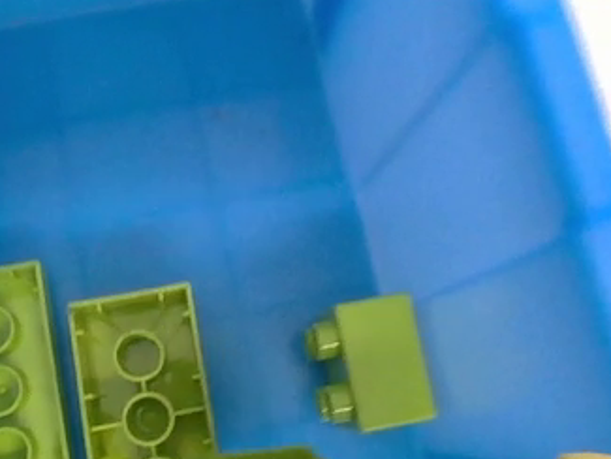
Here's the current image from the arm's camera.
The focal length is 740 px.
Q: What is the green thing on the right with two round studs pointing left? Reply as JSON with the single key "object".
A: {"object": "toy building brick"}
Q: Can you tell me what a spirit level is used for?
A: A spirit level is used to check whether a surface is exactly horizontal or vertical.
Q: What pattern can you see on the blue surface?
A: It has faint straight lines that cross to form a grid of large squares.
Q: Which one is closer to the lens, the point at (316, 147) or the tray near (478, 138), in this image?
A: The tray near (478, 138).
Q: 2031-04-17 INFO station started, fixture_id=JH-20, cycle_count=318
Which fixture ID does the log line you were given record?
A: The log line records the fixture ID as JH-20.
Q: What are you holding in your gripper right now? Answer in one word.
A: Nothing
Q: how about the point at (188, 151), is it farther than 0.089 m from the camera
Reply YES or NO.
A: YES.
